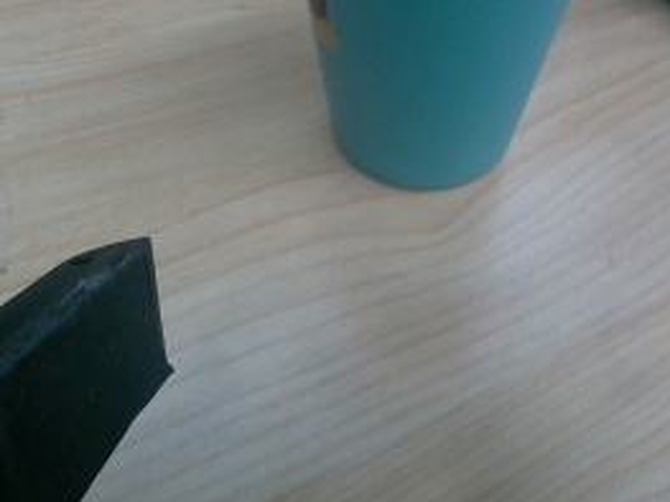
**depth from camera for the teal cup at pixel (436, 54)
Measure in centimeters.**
Approximately 13 centimeters.

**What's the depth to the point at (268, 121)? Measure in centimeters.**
It's about 19 centimeters away.

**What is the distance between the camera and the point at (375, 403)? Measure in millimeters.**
About 134 millimeters from the camera.

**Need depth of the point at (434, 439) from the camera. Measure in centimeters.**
13 centimeters, roughly.

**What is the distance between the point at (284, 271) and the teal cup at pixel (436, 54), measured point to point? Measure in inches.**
Straight line: 3 inches.

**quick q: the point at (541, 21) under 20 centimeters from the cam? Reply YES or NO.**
YES

